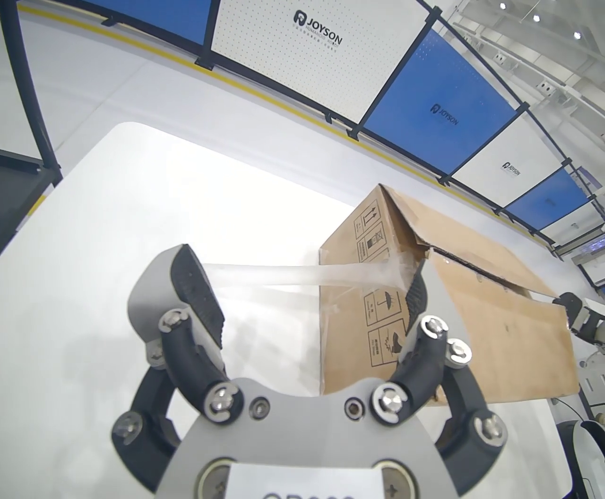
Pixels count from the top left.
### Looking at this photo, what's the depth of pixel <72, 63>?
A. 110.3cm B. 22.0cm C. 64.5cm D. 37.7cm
A. 110.3cm

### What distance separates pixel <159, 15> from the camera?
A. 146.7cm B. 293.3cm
A. 146.7cm

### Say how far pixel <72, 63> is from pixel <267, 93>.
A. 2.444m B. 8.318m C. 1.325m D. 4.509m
C. 1.325m

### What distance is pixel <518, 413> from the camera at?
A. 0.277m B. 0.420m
B. 0.420m

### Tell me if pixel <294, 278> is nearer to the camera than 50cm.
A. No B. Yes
B. Yes

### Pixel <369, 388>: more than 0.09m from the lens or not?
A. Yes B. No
B. No

